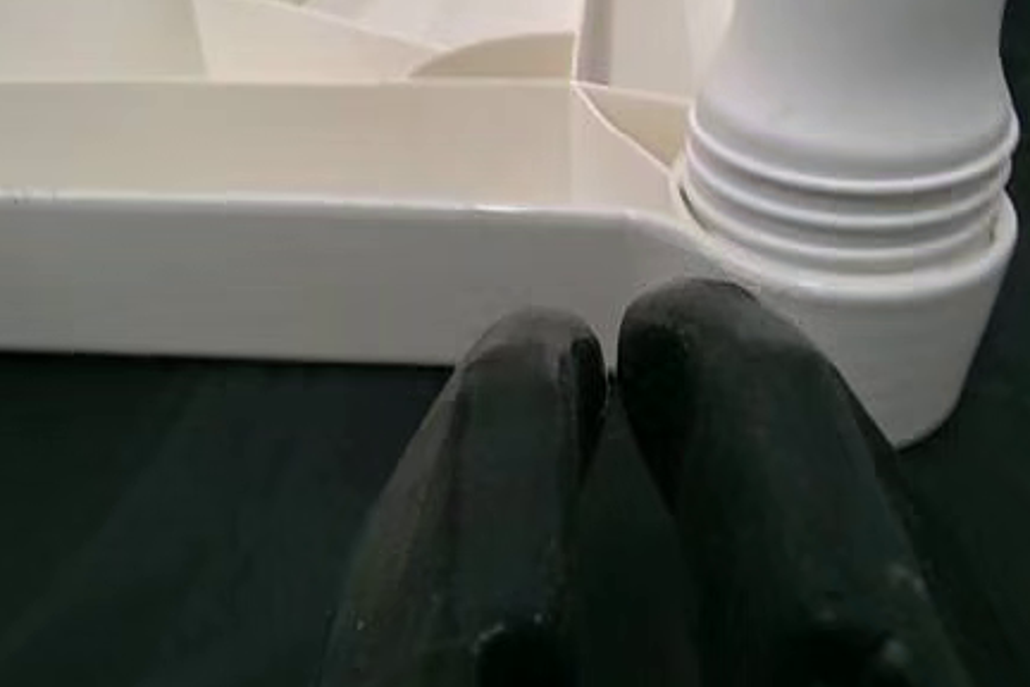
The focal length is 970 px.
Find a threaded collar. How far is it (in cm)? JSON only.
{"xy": [854, 177], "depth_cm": 11.3}
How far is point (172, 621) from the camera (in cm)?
12.0
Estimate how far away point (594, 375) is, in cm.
9.1
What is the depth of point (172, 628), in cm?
12.0
